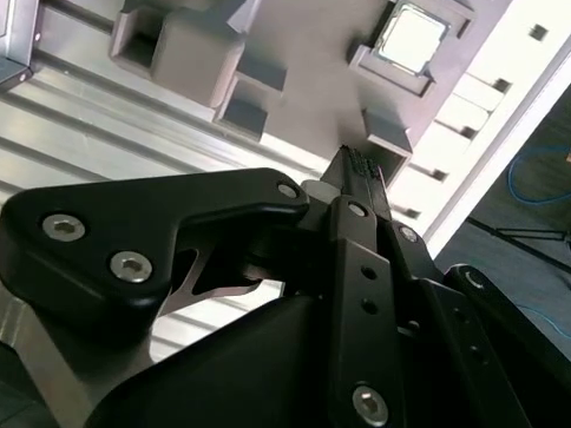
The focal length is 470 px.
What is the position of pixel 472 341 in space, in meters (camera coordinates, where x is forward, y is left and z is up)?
(0.086, -0.035, -0.024)

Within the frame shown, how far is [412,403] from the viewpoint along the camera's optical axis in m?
0.08

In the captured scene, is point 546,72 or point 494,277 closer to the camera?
point 546,72

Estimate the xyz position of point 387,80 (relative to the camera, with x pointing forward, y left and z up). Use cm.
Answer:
(30.2, -6.8, 8.8)

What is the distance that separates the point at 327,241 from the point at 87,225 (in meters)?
0.05

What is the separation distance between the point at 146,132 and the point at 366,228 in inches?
10.98

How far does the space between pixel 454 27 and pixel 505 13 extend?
4.0 centimetres

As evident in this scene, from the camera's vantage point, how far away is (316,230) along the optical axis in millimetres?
113

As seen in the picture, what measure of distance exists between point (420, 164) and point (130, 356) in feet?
1.04

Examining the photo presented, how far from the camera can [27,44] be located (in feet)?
1.03

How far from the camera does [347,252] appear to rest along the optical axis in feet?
0.32

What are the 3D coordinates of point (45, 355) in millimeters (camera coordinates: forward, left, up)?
(74, 37, -22)

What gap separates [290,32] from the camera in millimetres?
301

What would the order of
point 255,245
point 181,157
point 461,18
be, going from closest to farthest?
point 255,245 → point 461,18 → point 181,157

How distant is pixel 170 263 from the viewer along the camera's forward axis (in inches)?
3.13

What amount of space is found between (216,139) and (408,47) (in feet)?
0.51

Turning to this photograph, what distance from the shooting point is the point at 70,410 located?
0.228ft

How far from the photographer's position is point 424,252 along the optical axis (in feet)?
0.40

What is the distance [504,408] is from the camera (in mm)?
72

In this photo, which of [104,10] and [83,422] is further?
[104,10]

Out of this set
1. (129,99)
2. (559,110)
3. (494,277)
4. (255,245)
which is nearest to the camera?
(255,245)

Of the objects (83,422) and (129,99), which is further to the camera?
(129,99)

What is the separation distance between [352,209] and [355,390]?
63 mm
